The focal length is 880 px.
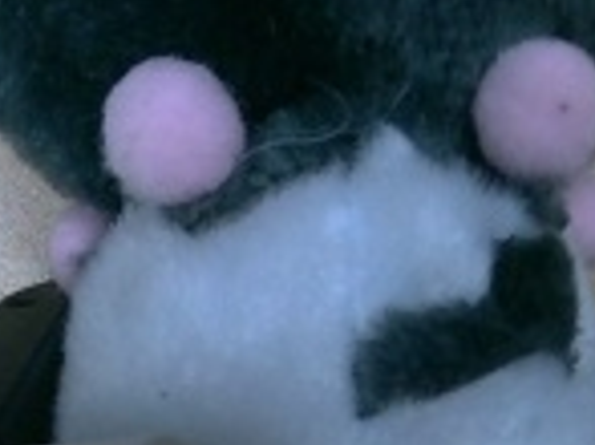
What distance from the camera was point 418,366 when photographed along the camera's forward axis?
53mm

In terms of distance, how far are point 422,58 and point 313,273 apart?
2.0cm

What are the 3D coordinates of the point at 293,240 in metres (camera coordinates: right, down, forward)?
(0.000, 0.001, 0.061)

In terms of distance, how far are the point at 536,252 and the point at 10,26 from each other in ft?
0.140

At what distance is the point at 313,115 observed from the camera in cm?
6.5

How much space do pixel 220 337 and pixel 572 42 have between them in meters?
0.035

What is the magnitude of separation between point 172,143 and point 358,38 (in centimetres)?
1.6

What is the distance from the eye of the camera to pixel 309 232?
0.206 ft

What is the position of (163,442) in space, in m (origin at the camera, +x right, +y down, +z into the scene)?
(-0.007, 0.012, 0.045)

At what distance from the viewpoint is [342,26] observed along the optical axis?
65 millimetres

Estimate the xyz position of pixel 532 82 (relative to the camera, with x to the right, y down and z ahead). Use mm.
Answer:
(17, -10, 65)

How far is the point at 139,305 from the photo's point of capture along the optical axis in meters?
0.057

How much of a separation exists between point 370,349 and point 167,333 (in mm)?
13

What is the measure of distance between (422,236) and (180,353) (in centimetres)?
1.8

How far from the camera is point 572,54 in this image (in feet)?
0.218

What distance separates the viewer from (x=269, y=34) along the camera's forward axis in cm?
6.5

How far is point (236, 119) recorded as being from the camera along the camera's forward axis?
0.064 meters

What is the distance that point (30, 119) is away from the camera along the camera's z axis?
6.4 centimetres
